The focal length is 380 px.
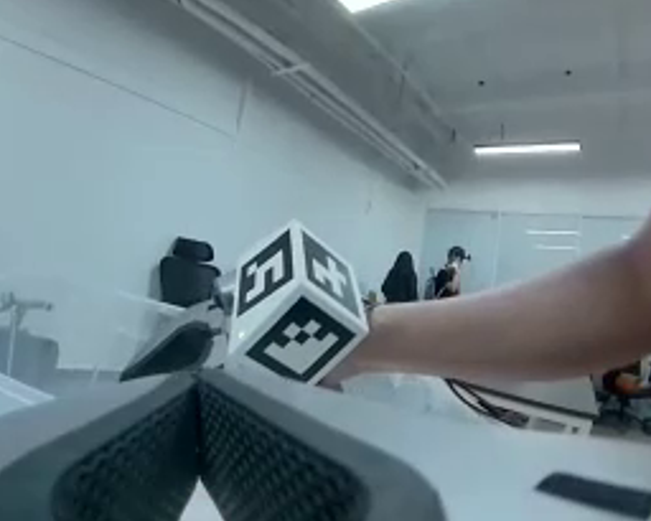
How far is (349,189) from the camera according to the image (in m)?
4.805

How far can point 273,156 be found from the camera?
3.660 meters

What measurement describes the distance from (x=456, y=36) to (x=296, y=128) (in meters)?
1.997

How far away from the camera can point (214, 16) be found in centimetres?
235.7

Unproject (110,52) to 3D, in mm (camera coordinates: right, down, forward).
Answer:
(-1454, -1466, 2152)

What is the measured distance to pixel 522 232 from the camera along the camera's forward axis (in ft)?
17.870

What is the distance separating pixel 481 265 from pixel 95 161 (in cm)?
511.4

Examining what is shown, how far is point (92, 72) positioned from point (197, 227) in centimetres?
149.9

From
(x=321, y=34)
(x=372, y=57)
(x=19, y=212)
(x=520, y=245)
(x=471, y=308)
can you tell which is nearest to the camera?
(x=471, y=308)

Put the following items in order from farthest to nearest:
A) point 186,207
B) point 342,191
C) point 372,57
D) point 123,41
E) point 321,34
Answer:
point 342,191, point 372,57, point 321,34, point 186,207, point 123,41

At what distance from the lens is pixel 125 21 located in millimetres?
2186

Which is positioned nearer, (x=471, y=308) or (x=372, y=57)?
(x=471, y=308)

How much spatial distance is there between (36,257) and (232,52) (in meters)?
2.412

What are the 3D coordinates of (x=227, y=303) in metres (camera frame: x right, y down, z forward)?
(-0.071, 0.034, 0.286)

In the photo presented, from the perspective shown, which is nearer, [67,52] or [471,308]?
[471,308]

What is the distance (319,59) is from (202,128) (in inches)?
54.38

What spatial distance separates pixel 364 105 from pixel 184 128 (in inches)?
84.73

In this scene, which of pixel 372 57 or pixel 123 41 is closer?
pixel 123 41

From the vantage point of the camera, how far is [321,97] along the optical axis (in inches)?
142.50

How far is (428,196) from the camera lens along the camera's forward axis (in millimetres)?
6212

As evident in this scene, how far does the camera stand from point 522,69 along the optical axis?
4.299 meters

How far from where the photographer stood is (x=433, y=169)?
18.303ft

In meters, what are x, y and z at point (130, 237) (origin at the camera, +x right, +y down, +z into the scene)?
(-1.402, -0.133, 2.581)
